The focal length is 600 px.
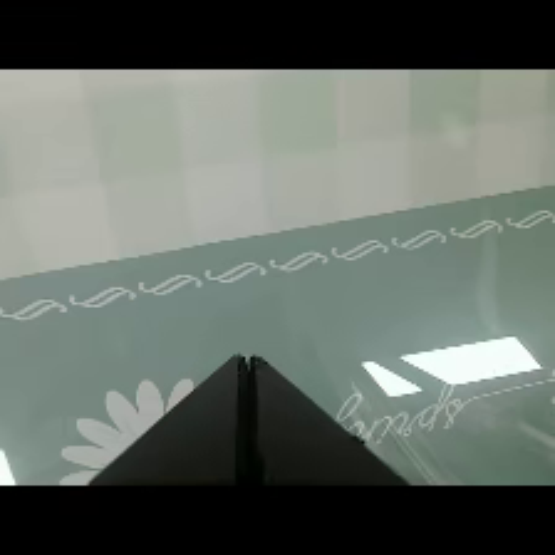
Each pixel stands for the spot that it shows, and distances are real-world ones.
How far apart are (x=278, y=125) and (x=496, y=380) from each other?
0.217 m

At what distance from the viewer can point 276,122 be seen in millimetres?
293

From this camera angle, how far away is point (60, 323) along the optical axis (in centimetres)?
30.6

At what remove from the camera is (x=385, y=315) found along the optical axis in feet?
1.136

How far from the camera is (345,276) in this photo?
13.07 inches

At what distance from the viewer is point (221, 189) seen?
0.300 m

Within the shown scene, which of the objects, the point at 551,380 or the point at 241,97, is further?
the point at 551,380

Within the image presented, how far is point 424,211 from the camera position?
32.8cm

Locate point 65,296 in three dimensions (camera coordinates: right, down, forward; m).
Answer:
(-0.098, 0.005, 0.302)

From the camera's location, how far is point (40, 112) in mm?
269

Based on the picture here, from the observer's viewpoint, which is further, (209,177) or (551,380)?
(551,380)

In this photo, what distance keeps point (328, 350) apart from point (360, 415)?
0.052 m

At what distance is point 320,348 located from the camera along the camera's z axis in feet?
1.129

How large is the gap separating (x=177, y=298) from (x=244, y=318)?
0.039m

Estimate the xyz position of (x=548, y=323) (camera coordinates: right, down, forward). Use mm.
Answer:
(182, 23, 373)

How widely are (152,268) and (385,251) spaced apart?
12.8cm

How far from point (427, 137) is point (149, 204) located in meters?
0.149

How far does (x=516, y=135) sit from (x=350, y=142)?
95mm

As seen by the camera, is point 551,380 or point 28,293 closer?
point 28,293

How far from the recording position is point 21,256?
290 millimetres

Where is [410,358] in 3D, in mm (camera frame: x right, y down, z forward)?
(92, 43, 360)
